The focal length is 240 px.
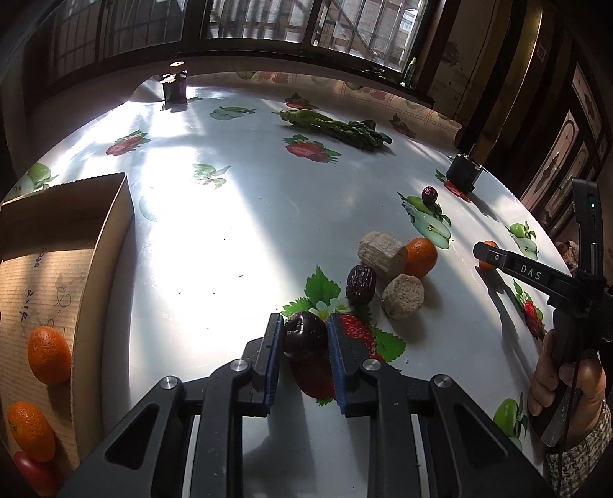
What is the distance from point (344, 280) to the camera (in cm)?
16.1

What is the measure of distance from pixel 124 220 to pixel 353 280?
17.3 centimetres

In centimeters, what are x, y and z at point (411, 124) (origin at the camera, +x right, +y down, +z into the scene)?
(28.4, -35.9, 51.4)

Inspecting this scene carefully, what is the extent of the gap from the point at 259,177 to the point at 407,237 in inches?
6.07

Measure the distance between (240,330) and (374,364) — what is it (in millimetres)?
76

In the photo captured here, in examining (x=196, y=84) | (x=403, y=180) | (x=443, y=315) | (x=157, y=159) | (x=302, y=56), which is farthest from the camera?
(x=302, y=56)

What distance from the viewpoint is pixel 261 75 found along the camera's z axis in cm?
43.8

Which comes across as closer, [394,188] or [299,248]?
[299,248]

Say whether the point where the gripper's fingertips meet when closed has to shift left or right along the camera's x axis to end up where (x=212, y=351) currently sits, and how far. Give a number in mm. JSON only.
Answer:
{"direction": "left", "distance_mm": 49}

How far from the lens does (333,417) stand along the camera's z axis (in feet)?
0.332

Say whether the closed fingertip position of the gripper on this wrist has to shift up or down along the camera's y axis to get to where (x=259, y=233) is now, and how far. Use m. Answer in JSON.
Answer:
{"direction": "up", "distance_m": 0.053}

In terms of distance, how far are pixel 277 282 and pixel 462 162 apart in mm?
390

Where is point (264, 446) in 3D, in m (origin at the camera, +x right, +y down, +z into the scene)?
(-0.020, 0.091, 0.085)

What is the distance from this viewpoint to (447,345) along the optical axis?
0.142 meters

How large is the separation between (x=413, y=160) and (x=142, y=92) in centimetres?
61.9

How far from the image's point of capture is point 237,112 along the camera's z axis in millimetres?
357

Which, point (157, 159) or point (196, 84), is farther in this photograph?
point (196, 84)

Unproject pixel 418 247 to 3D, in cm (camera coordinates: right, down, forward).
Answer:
(8.3, -0.8, 15.9)

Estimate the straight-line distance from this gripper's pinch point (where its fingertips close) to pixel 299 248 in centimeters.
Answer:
5.8

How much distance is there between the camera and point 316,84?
1.497ft

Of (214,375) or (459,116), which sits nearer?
(214,375)

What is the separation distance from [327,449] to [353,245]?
0.478 ft

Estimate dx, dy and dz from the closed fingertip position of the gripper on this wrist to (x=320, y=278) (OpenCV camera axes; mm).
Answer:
(10, -21, 27)

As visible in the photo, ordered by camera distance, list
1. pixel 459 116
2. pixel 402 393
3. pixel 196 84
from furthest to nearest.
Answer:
pixel 459 116 → pixel 196 84 → pixel 402 393

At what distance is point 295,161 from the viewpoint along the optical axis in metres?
0.255

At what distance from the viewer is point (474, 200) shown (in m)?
0.340

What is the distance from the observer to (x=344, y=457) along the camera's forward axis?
3.40 inches
